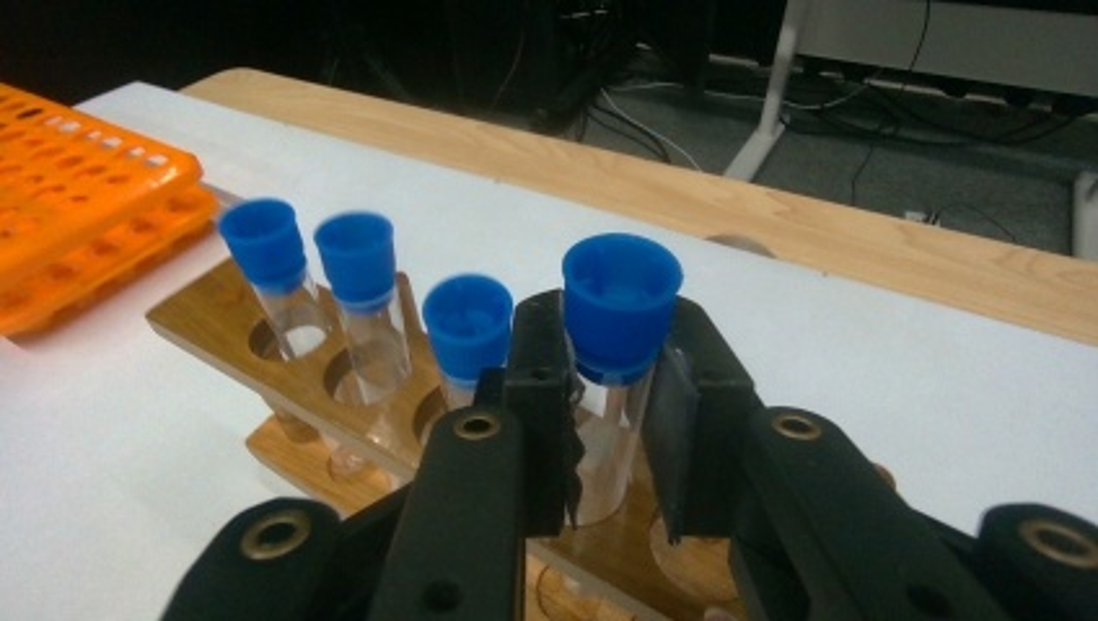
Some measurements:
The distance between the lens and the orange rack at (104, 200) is 0.28 m.
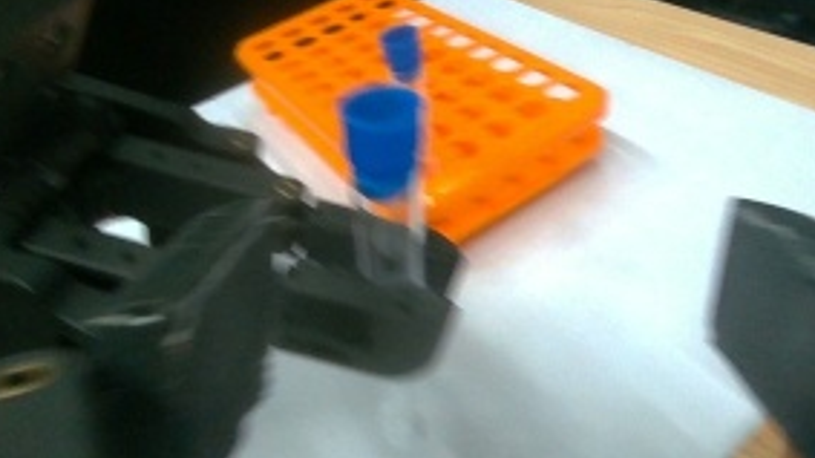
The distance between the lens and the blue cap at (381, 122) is 0.12 m.
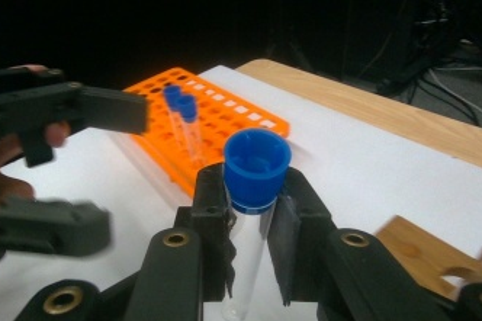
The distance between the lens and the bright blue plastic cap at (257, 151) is 0.07 m.
